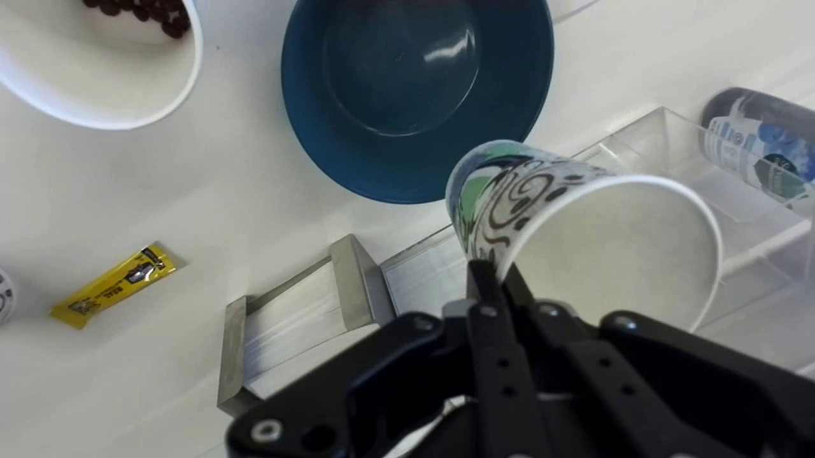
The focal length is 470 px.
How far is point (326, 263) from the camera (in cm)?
43.3
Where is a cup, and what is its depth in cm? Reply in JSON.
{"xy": [607, 237], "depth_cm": 20.2}
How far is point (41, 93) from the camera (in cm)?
21.3
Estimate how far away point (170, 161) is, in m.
0.35
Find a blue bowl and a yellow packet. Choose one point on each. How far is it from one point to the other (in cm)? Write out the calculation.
Blue bowl: pixel (417, 75), depth ≈ 36.0 cm
Yellow packet: pixel (148, 266), depth ≈ 39.1 cm
Difference across the image ≈ 27.0 cm
Depth difference = 39.1 − 36.0 = 3.1 cm
Total distance = √(difference across the image² + depth difference²) = √(27.0² + 3.1²) = 27.2 cm
